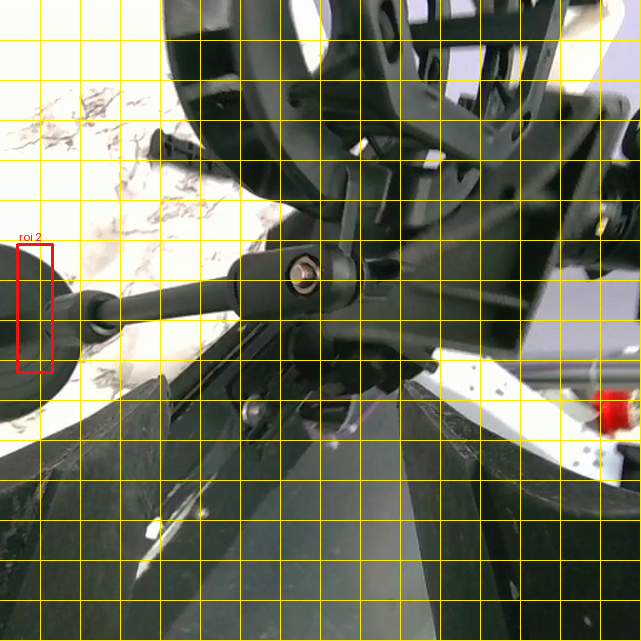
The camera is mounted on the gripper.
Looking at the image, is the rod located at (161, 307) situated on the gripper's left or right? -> left
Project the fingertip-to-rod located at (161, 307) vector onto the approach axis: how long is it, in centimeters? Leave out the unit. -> 4.5
